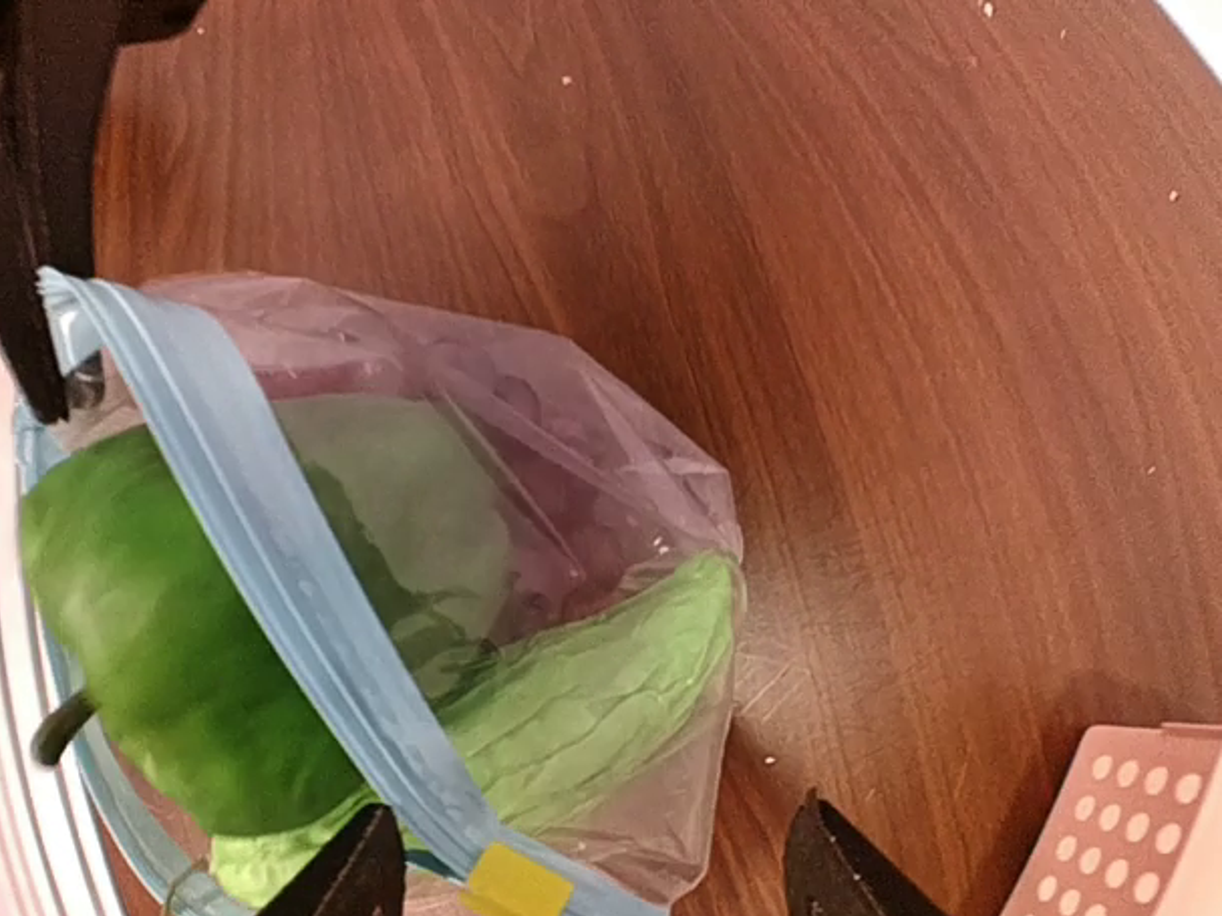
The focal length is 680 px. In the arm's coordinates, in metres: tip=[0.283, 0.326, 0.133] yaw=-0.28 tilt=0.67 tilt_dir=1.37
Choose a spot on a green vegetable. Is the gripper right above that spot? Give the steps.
Green vegetable: at (196, 709)
Spot straight below the gripper: (622, 743)
Gap right in the image ≈ -0.056 m
Gap up in the image ≈ 0.019 m
Image right, in the arm's axes = (cos(yaw), sin(yaw)) = (cos(-0.28), sin(-0.28)) = (0.961, -0.276)
Image up, in the arm's axes = (-sin(yaw), cos(yaw)) = (0.276, 0.961)
Move = gap right · image right + gap up · image up = -0.056 · (0.961, -0.276) + 0.019 · (0.276, 0.961) = (-0.049, 0.034) m
Goal = tip + move = (0.283, 0.326) + (-0.049, 0.034) = (0.234, 0.360) m
Distance to move = √((-0.049)² + 0.034²) = 0.060 m
Lined up (within 0.02 m)? 0.060 ≥ 0.02, so no
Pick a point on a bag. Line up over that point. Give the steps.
Bag: at (518, 494)
Spot straight below the gripper: (622, 743)
Gap right in the image ≈ -0.030 m
Gap up in the image ≈ 0.080 m
Image right, in the arm's axes = (cos(yaw), sin(yaw)) = (cos(-0.28), sin(-0.28)) = (0.961, -0.276)
Image up, in the arm's axes = (-sin(yaw), cos(yaw)) = (0.276, 0.961)
Move = gap right · image right + gap up · image up = -0.030 · (0.961, -0.276) + 0.080 · (0.276, 0.961) = (-0.007, 0.085) m
Goal = tip + move = (0.283, 0.326) + (-0.007, 0.085) = (0.276, 0.411) m
Distance to move = √((-0.007)² + 0.085²) = 0.085 m
Lined up already (within 0.02 m)? 0.085 ≥ 0.02, so no
